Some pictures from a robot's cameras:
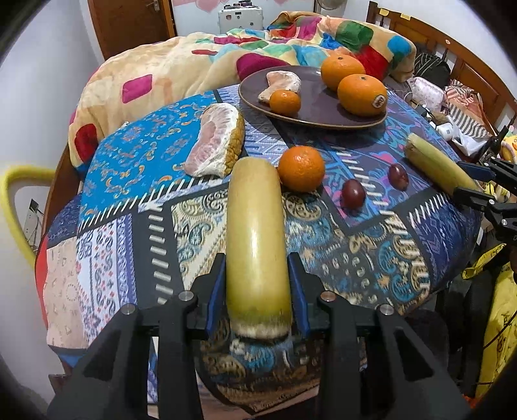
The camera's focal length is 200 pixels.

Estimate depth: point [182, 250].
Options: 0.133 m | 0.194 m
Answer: 0.133 m
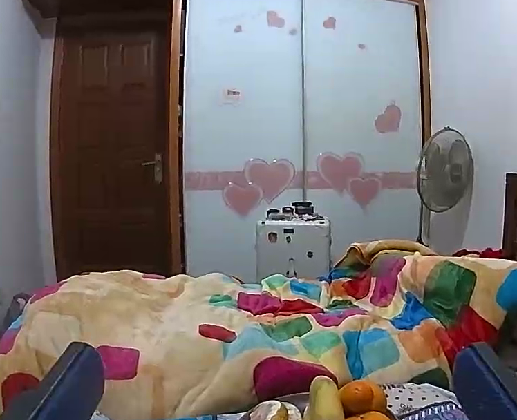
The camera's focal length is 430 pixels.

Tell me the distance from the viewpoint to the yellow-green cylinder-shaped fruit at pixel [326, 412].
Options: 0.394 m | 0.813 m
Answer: 0.394 m
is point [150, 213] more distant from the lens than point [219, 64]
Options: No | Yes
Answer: Yes
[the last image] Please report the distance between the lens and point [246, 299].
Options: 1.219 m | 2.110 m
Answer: 1.219 m
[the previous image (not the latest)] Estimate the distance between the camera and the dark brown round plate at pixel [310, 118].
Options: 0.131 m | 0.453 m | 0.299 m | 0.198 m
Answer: 0.198 m
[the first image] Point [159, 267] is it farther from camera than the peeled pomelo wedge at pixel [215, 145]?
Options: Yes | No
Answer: No
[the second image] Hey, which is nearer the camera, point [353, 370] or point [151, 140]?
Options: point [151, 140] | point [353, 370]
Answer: point [353, 370]
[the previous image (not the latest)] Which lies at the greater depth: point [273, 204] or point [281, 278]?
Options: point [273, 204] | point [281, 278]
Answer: point [273, 204]
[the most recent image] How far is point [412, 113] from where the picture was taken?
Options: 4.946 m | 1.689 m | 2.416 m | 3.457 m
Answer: 2.416 m
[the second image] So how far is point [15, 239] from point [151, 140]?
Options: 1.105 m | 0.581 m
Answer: 1.105 m
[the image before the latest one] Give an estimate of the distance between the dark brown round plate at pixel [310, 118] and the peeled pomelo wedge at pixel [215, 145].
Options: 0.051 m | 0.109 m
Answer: 0.109 m
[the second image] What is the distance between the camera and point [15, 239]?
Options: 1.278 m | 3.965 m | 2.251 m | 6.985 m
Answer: 2.251 m
